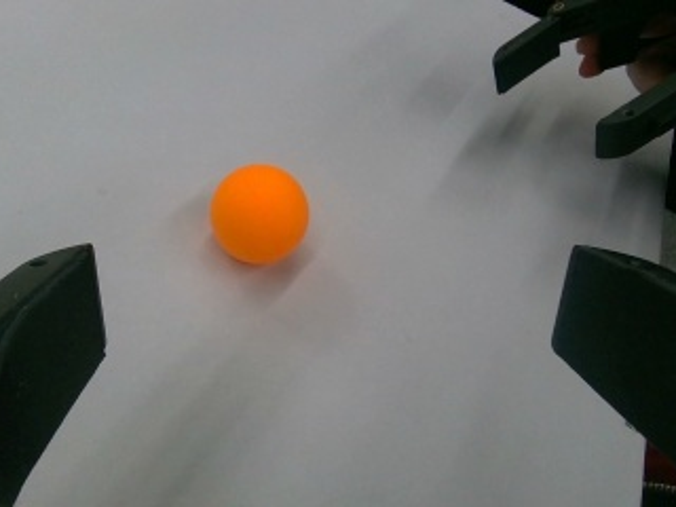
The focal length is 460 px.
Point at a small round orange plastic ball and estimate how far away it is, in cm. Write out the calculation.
Location: (258, 205)
Opposite edges: (259, 165), (259, 265)
Size in the image = 265 - 165 = 100 px
Physical size ≈ 3.9 cm
Depth = focal length · physical size / size in the image = 460 · 3.9 / 100 = 17.9 cm
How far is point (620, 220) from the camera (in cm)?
27.1
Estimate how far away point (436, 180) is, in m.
0.26
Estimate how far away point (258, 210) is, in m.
0.17
